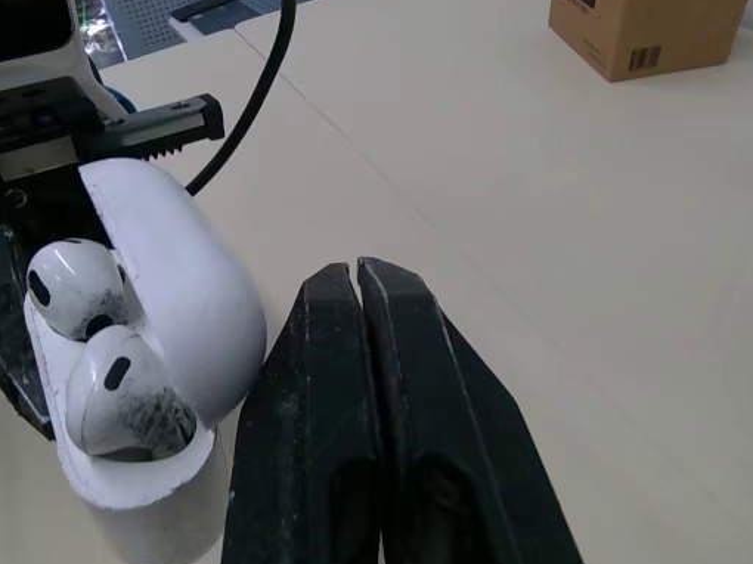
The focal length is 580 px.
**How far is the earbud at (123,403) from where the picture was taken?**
Somewhere near 6.6 cm.

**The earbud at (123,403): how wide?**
Around 1.3 cm across.

